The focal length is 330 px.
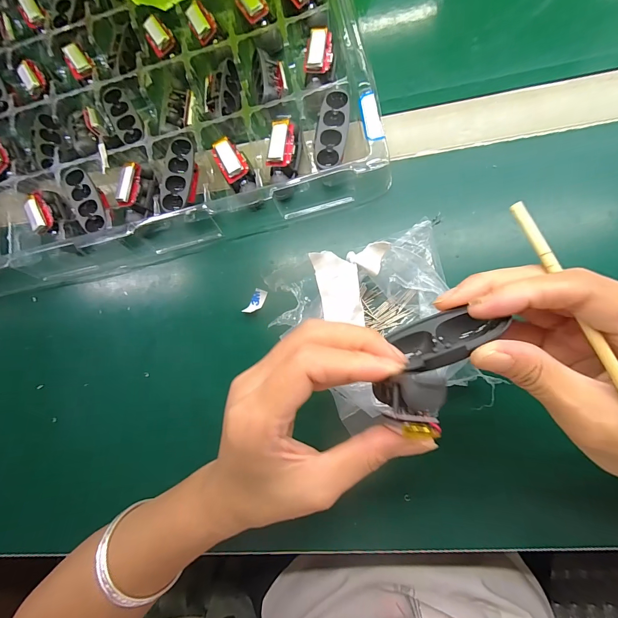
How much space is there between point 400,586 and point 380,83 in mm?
448

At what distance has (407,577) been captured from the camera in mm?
307

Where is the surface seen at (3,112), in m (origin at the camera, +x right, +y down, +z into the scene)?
(-0.282, -0.182, 0.302)

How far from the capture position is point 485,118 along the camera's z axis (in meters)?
0.26

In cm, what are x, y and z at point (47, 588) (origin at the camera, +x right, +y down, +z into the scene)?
(-18.6, 19.9, 23.2)

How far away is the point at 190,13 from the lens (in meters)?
0.29

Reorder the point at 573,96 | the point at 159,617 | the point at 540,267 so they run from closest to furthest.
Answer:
the point at 540,267, the point at 573,96, the point at 159,617

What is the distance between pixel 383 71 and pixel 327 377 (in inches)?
10.89

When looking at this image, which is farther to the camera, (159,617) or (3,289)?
(159,617)

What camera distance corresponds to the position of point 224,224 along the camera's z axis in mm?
292

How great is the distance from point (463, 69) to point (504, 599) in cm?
47.3

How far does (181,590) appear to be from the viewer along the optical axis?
821 mm

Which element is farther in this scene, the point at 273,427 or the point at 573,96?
the point at 573,96

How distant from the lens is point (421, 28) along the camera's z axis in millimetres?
289

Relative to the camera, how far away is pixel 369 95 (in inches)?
9.50

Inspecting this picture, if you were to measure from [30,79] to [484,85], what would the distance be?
0.41m

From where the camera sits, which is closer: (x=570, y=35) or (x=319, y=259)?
(x=319, y=259)

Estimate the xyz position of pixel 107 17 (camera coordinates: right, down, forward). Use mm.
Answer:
(-191, -276, 310)

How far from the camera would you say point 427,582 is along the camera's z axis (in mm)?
305

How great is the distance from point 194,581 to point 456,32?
116.5 centimetres

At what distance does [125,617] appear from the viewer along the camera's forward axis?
0.707ft

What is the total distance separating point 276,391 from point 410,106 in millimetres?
264

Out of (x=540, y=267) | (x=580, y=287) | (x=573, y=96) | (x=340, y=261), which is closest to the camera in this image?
(x=580, y=287)
